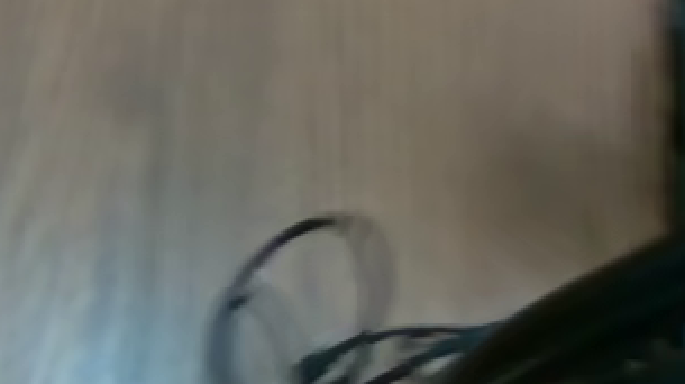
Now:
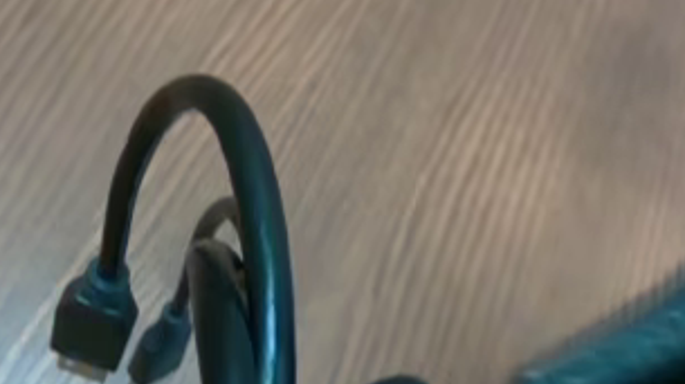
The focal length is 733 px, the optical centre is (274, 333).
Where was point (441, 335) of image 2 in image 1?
[414, 72]
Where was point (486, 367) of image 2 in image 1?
[470, 87]
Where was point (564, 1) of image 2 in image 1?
out of view
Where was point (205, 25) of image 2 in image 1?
out of view
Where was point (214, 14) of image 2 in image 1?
out of view
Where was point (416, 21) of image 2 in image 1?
out of view
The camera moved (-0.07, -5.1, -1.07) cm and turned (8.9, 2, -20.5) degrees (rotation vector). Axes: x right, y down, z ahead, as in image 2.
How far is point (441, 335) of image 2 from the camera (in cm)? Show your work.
Same point in image 1: (414, 72)
Lens distortion: small
With the camera's turn undone = (414, 72) rotated by (-8.9, -2, 20.5) degrees = (443, 251)
Parallax in y = 251 − 335 = -84 px
Pixels from centre = 251 − 333 = -82 px
Depth = (focal length × move down − pixels from centre × move ahead) ÷ parallax = (733 × (-5.1) − (-82) × (-1.07)) ÷ (-84) = (-3738.3 − 87.74) ÷ (-84) = -3826.04 ÷ (-84) = 45.5 cm
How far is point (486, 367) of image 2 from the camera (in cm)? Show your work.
Same point in image 1: (470, 87)
Lens distortion: small
With the camera's turn undone = (470, 87) rotated by (-8.9, -2, 20.5) degrees = (489, 283)
Parallax in y = 283 − 367 = -84 px
Pixels from centre = 283 − 333 = -50 px
Depth = (focal length × move down − pixels from centre × move ahead) ÷ parallax = (733 × (-5.1) − (-50) × (-1.07)) ÷ (-84) = (-3738.3 − 53.5) ÷ (-84) = -3791.8 ÷ (-84) = 45.1 cm
